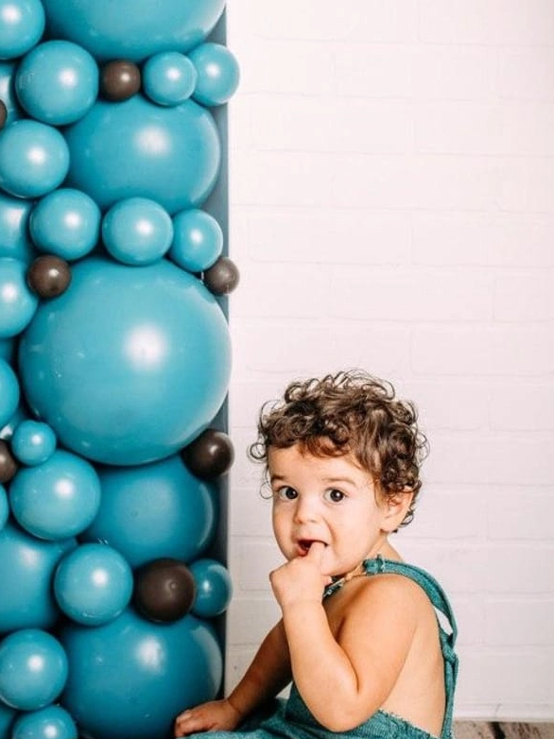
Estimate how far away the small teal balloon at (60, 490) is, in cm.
164.7
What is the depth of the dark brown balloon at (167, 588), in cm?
166.8
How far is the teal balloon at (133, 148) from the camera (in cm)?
168.3
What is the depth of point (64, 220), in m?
1.644
